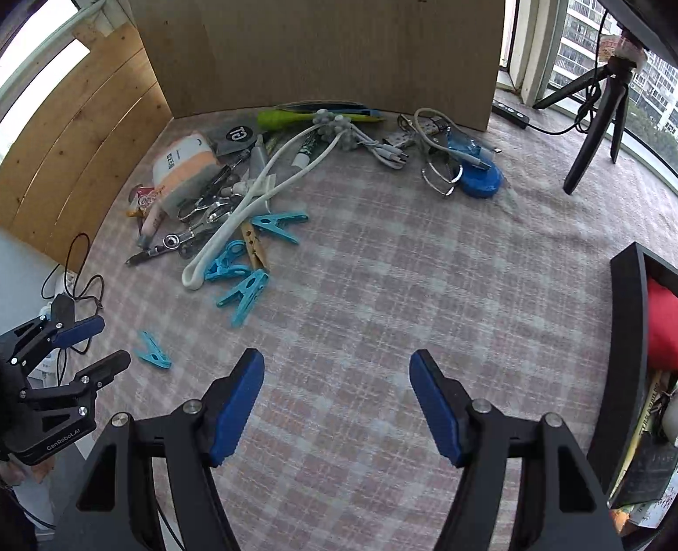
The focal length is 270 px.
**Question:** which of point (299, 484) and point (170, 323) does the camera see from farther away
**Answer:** point (170, 323)

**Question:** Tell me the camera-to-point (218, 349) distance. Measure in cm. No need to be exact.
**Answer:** 22

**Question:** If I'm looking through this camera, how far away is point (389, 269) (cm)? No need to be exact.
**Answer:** 22

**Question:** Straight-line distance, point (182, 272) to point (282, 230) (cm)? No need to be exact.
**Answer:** 13

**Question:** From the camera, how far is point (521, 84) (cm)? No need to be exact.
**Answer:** 25

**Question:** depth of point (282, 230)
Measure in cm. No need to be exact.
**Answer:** 24

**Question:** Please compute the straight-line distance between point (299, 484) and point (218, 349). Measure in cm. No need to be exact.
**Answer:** 14

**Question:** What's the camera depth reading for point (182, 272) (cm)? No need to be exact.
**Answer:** 26

